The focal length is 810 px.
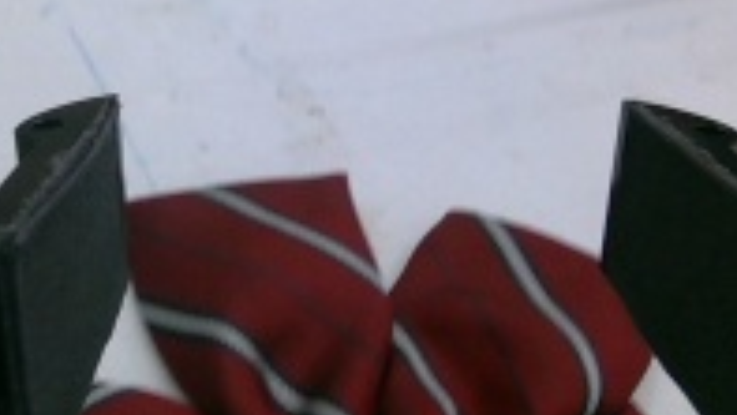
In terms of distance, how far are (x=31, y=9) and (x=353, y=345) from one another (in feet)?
0.651

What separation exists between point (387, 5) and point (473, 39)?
3.9cm

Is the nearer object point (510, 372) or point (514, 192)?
point (510, 372)

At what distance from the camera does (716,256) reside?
0.087 metres

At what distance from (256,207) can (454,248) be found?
0.170 feet

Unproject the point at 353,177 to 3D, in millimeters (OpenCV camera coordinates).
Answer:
(-5, -9, 246)

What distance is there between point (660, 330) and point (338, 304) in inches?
3.98

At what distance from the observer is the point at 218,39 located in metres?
0.297

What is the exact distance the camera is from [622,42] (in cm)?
33.0

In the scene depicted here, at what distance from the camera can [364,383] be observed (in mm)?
179

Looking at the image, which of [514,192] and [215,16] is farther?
[215,16]

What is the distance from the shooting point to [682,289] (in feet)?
0.306

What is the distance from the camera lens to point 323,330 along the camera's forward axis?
0.611 feet

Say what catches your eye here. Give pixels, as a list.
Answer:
- bow tie [338, 360]

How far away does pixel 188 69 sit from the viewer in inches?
10.96

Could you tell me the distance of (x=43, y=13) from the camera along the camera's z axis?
0.968ft

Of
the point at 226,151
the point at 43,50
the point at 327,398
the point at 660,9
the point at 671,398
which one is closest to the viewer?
the point at 327,398

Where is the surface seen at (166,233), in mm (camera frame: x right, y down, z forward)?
(-52, 6, 205)
